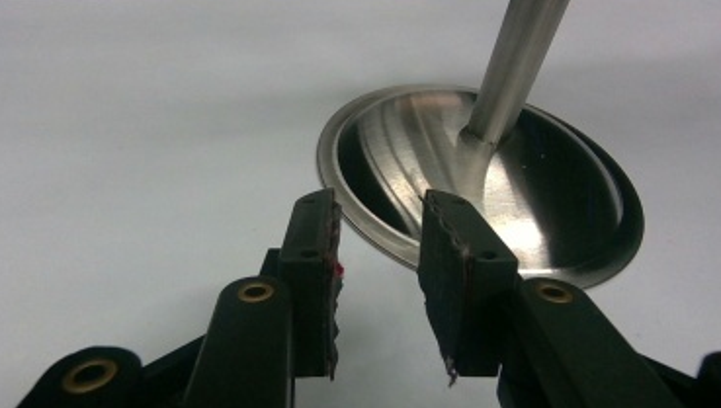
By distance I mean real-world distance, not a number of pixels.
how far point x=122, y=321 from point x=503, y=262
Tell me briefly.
About 11.5cm, straight-line.
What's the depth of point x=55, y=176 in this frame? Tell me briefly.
Maybe 16.8cm.
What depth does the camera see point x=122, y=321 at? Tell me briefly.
Somewhere near 12.7cm.
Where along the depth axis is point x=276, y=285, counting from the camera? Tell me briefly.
About 7.0cm.
